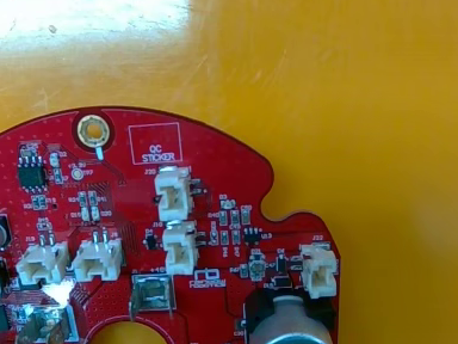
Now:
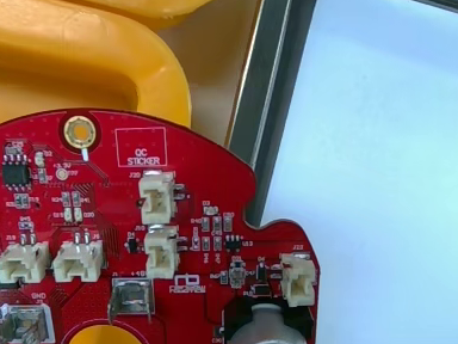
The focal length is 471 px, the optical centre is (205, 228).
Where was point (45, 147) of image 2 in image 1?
moved
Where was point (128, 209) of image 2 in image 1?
moved
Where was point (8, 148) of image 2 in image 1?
moved
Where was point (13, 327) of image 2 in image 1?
moved
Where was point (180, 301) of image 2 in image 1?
moved
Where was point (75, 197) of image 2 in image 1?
moved
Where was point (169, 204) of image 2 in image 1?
moved
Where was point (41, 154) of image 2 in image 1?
moved
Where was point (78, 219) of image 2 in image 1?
moved
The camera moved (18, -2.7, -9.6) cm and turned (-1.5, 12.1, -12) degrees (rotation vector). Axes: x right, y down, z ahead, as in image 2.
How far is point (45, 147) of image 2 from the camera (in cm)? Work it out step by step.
Same point in image 1: it moved, so can't triangulate
Depth ≈ 9.3 cm
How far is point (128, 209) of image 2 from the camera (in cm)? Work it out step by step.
Same point in image 1: it moved, so can't triangulate
Depth ≈ 9.7 cm
